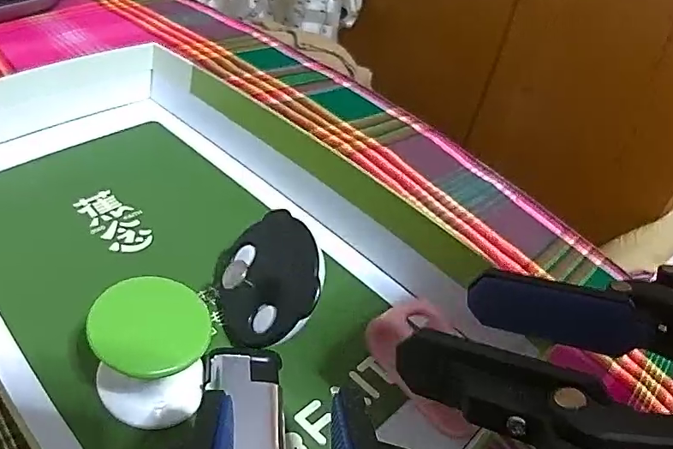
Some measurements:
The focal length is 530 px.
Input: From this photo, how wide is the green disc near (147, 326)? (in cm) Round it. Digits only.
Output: 3
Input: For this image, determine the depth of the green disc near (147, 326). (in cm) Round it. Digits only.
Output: 13
